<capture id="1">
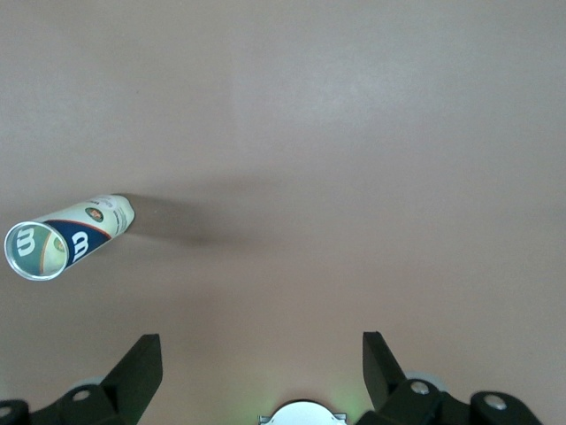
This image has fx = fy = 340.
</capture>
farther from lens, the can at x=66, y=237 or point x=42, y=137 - Point x=42, y=137.
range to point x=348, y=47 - 0.551 meters.
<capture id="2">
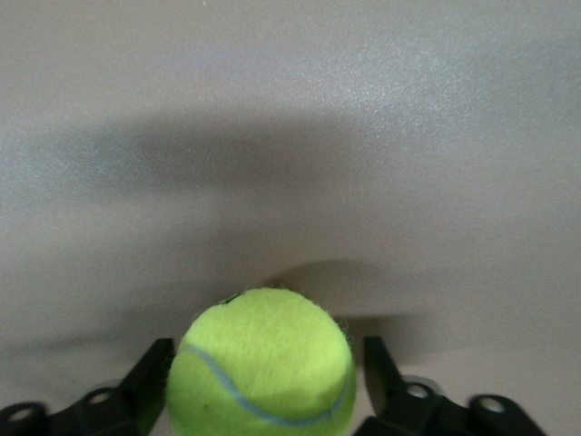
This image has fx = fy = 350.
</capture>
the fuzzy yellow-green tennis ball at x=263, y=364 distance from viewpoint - 0.107 meters.
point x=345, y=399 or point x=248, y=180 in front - Point x=345, y=399.
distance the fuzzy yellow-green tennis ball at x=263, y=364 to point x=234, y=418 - 0.017 meters.
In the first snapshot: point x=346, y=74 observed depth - 0.561 meters.
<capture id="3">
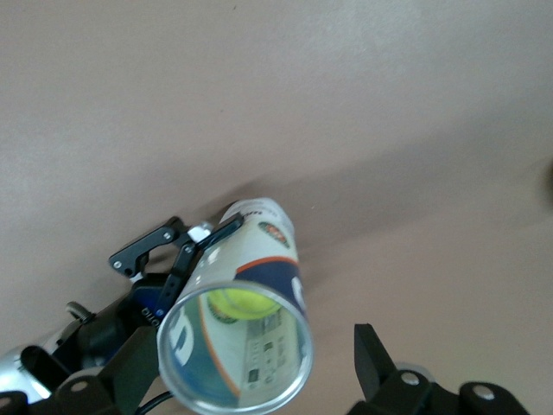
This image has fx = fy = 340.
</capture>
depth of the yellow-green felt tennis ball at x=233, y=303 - 0.242 meters.
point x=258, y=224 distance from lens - 0.245 meters.
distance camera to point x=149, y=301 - 0.265 meters.
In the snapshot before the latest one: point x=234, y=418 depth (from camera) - 0.104 meters.
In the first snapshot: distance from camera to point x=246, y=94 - 0.568 meters.
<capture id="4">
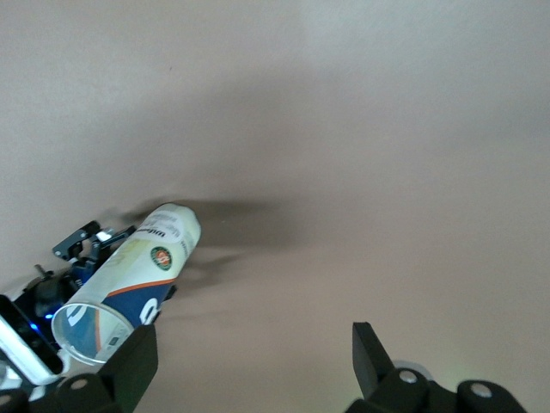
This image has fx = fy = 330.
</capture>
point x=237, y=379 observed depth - 0.609 meters.
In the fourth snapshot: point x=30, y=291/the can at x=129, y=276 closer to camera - The can at x=129, y=276.
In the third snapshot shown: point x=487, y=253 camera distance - 0.383 meters.
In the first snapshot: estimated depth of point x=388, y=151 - 0.591 meters.
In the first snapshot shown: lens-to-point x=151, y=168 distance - 0.596 meters.
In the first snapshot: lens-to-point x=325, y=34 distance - 0.546 meters.
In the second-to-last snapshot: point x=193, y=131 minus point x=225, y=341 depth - 0.110 meters.
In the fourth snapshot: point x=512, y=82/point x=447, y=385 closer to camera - Point x=512, y=82.
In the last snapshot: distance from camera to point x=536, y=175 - 0.398 meters.
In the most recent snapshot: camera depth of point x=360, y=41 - 0.355 meters.
